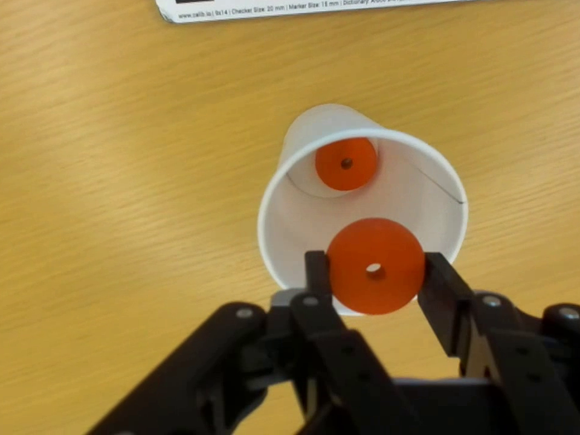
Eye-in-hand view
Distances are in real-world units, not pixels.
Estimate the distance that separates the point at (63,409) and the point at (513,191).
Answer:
Around 40.1 centimetres.
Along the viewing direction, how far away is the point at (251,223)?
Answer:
Somewhere near 30.5 centimetres.
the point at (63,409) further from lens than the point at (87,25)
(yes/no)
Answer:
yes
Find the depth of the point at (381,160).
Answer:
27.7 centimetres or so.
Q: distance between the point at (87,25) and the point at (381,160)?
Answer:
They're about 18.4 centimetres apart.
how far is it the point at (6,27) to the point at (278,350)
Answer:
Around 23.9 centimetres, point to point.
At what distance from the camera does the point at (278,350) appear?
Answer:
Looks like 11.7 centimetres.
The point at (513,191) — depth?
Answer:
About 30.3 centimetres.
